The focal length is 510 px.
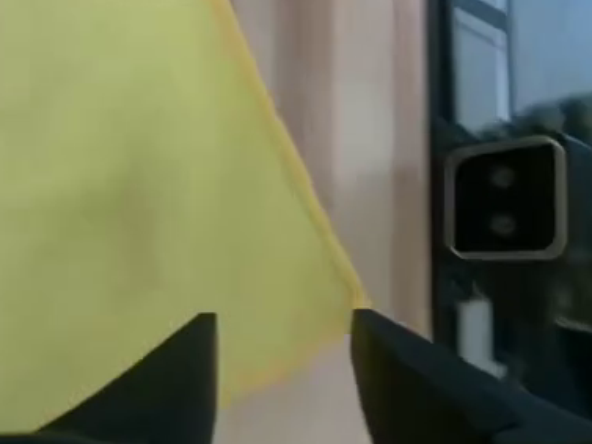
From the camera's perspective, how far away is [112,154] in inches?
5.48

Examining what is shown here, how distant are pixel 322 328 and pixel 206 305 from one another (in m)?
0.048

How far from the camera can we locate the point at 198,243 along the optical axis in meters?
0.153

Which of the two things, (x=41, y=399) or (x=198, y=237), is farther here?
(x=198, y=237)

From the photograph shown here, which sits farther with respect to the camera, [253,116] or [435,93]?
[435,93]

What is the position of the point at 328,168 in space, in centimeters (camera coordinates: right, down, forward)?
(1.1, -1.9, 19.1)

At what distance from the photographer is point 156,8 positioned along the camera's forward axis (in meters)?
0.153

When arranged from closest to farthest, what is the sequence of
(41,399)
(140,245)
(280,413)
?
(41,399) → (140,245) → (280,413)

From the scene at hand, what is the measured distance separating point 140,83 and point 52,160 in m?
0.036

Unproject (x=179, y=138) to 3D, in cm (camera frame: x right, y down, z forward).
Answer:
(-3.6, -2.5, 15.3)

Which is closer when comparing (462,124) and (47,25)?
(47,25)

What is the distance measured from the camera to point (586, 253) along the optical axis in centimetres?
18.9

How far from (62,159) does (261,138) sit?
0.067 meters

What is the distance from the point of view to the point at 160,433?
0.057m

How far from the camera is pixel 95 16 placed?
0.140 meters

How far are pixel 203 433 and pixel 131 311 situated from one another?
6.5 cm

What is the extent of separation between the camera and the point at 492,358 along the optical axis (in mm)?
220

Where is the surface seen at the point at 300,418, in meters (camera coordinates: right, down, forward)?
(0.001, 0.067, 0.172)

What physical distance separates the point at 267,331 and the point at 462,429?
0.107m

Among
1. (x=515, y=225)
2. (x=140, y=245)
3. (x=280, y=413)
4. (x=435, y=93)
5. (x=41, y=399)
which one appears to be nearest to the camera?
(x=41, y=399)

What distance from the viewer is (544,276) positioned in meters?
0.192

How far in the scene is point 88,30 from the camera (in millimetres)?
139

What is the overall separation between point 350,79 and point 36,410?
0.518 ft
